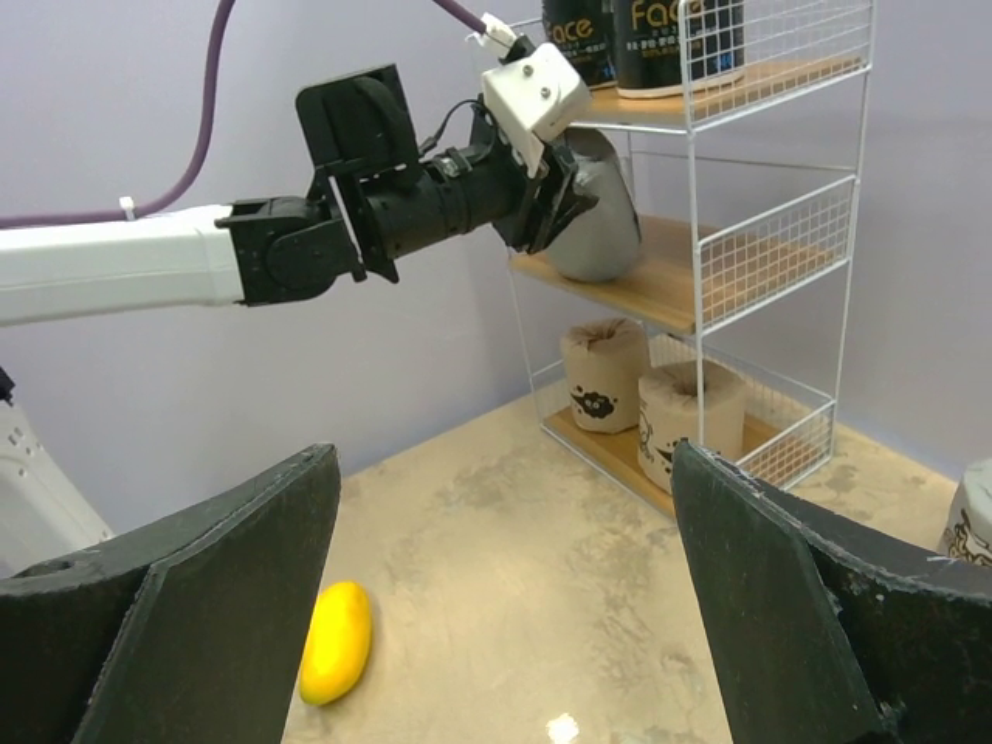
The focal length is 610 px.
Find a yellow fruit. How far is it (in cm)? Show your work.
Location: (338, 639)
Endpoints: (323, 704), (353, 583)
Size in pixels = √((353 − 323)² + (704 − 583)²) = 125 px
True size ≈ 11.2 cm
Distance = focal length × true size ÷ size in pixels = 610 × 11.2 ÷ 125 = 54.7 cm
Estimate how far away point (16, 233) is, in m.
0.344
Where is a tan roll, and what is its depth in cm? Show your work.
Location: (605, 352)
Endpoints: (599, 321), (619, 431)
Size in pixels = √((619 − 599)² + (431 − 321)²) = 112 px
True size ≈ 14.2 cm
Distance = focal length × true size ÷ size in pixels = 610 × 14.2 ÷ 112 = 77.3 cm
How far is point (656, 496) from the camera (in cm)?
66.7
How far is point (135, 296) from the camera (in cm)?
37.0
